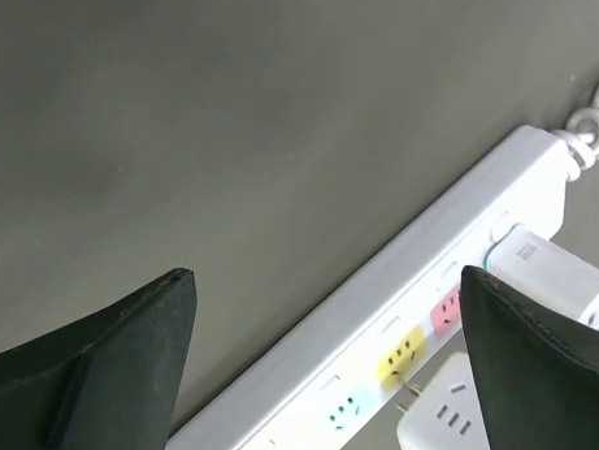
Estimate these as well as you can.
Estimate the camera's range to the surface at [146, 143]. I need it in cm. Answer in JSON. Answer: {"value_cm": 16.2}
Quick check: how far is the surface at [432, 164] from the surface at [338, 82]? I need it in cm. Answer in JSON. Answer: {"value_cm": 8.4}
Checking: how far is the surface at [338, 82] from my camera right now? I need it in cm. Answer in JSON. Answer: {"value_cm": 19.6}
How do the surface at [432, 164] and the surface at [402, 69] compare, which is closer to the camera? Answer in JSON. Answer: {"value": "surface at [402, 69]"}
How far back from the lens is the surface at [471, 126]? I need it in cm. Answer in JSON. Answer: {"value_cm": 26.1}
